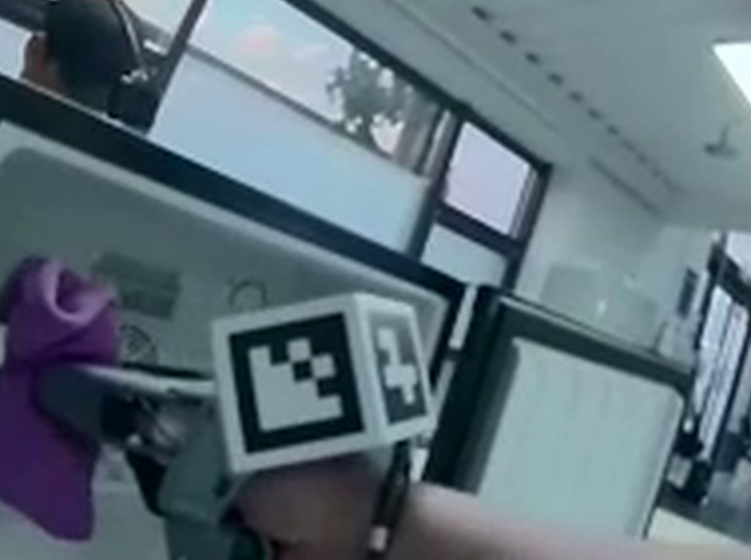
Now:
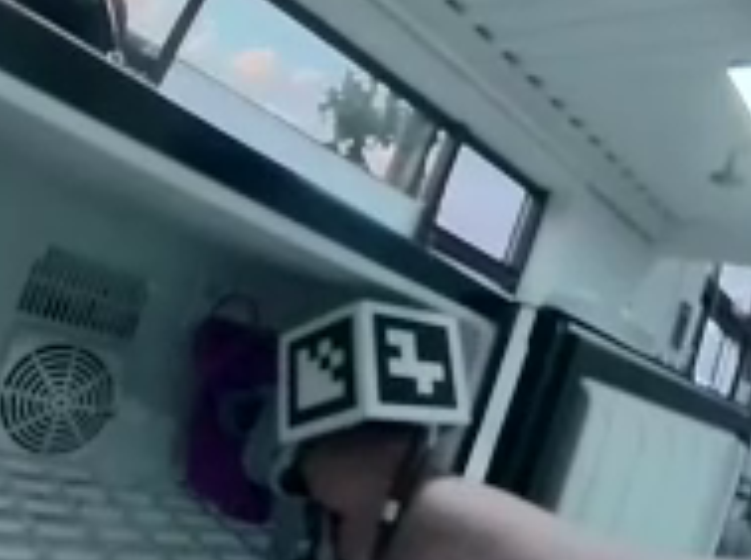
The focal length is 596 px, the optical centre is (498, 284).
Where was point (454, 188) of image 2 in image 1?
[459, 166]
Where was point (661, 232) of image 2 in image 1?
[665, 202]
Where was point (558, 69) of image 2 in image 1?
[555, 47]
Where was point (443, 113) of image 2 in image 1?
[445, 93]
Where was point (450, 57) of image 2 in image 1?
[450, 39]
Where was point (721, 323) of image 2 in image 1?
[729, 290]
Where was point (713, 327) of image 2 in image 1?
[721, 294]
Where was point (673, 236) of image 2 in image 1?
[676, 205]
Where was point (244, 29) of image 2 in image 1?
[249, 10]
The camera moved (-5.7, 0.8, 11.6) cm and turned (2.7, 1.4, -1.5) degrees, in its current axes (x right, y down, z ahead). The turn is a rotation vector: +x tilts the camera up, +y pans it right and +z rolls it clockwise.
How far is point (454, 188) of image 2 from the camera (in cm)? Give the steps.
In image 1: (459, 166)
Lens distortion: small
With the camera's turn undone = (459, 166) rotated by (-2.7, -1.4, 1.5) degrees = (447, 194)
Shift in x = 447 − 454 = -7 px, too small to triangulate
Depth by eye ≈ 355.2 cm
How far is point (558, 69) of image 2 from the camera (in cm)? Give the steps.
In image 1: (555, 47)
Lens distortion: too large to triangulate
Depth by eye ≈ 311.7 cm
